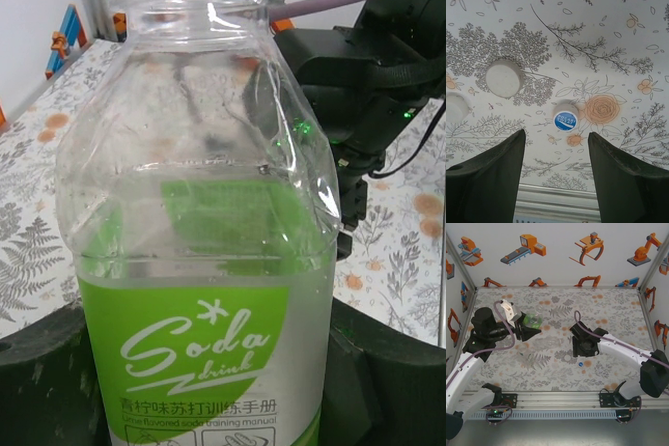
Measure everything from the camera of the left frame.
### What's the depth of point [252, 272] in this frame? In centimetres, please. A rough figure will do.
about 7 cm

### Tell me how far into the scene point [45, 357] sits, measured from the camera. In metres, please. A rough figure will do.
about 0.06 m

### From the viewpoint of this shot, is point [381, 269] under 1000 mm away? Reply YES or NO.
YES

